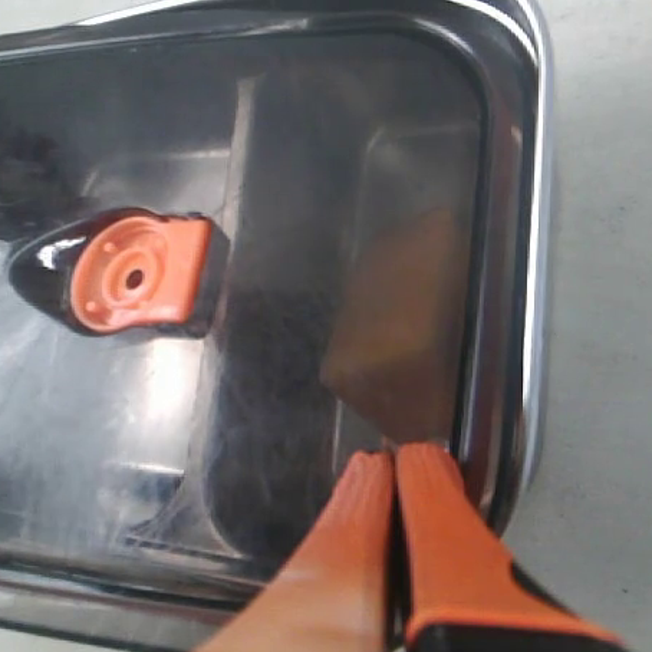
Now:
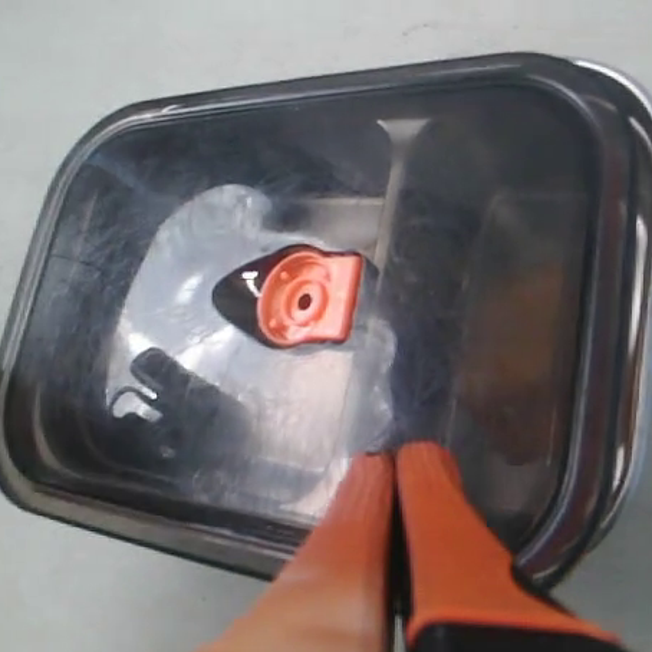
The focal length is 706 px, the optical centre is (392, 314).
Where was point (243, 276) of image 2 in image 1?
[47, 247]
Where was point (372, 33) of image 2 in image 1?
out of view
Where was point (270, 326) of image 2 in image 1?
[87, 310]
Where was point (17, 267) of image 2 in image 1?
out of view
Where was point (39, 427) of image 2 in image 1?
out of view
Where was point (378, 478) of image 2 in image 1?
on the gripper
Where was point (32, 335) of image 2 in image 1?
out of view
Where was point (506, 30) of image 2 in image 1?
out of view
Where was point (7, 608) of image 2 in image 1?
out of view
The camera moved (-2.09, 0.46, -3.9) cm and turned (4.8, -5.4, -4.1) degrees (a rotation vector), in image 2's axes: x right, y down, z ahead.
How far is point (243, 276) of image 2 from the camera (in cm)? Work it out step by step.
Same point in image 1: (47, 247)
Lens distortion: small
Without the rotation = (47, 247) rotated by (-4.8, 5.4, 4.1) degrees = (131, 287)
Disparity in x = 131 - 243 = -112 px
Pixels from centre = 131 - 392 = -261 px
Depth = (focal length * move right - pixels from centre * move ahead) / disparity = (706 * (-2.09) - (-261) * (-3.9)) / (-112) = (-1475.54 - 1017.9) / (-112) = -2493.44 / (-112) = 22.3 cm
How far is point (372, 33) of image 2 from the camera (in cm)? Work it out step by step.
Same point in image 1: out of view, so can't triangulate
Depth: about 33.8 cm
